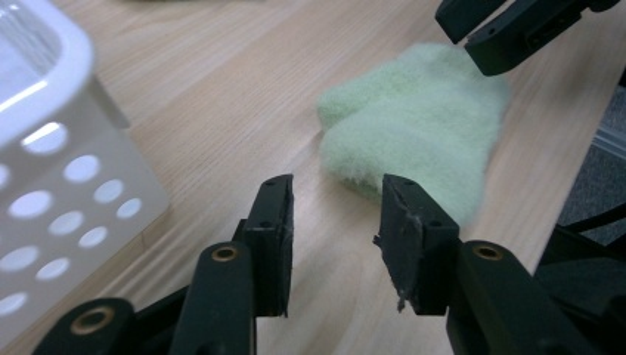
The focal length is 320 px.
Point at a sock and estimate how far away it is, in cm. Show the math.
Position in the image: (417, 126)
Endpoints: (321, 96), (494, 146)
Size in pixels = √((494 − 321)² + (146 − 96)²) = 180 px
Actual size ≈ 8.0 cm
Distance = focal length × actual size / size in pixels = 320 × 8.0 / 180 = 14.2 cm
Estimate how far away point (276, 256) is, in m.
0.07
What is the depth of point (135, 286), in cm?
12.7
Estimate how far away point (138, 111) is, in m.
0.17
